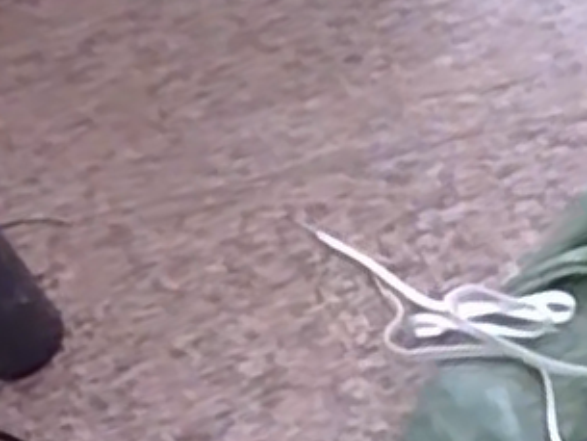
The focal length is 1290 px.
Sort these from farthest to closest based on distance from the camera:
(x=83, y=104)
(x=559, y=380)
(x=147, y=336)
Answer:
(x=83, y=104) > (x=147, y=336) > (x=559, y=380)

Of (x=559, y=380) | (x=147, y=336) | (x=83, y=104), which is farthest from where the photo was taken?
(x=83, y=104)

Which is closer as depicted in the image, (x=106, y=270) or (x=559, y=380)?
(x=559, y=380)

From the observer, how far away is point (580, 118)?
0.94m

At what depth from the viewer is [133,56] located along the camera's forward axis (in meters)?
1.00

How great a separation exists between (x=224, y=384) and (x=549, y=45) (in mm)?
357

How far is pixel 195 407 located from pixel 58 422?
0.09 m

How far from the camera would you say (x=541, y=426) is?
0.80 metres

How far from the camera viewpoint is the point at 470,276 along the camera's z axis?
2.935 ft

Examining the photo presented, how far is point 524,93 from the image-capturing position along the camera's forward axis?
0.96 meters

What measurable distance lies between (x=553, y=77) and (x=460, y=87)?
2.74 inches

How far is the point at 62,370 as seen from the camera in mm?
886

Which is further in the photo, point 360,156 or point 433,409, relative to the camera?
point 360,156

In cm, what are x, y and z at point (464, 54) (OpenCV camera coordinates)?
(13.0, -12.5, 98.3)

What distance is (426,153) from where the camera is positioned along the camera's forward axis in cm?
94.0

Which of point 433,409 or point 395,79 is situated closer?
point 433,409

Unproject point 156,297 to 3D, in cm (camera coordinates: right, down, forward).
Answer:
(-9.3, 5.3, 90.7)

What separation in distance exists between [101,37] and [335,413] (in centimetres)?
35.0

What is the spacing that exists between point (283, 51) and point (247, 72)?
0.03 m

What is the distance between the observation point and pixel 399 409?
0.85 metres

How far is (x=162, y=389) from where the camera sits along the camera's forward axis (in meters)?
0.88

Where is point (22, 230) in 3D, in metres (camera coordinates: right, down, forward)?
(-0.188, 0.008, 0.941)

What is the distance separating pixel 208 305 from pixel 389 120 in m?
0.19
